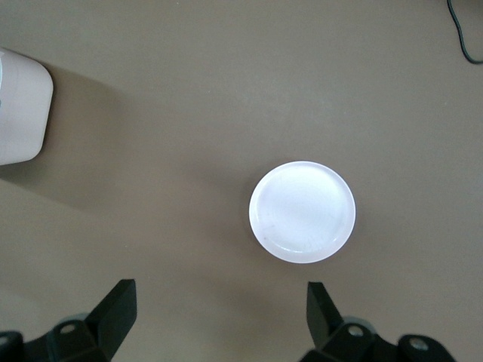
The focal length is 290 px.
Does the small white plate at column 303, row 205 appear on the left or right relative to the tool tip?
Right!
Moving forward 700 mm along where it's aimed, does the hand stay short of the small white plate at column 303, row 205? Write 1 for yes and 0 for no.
0
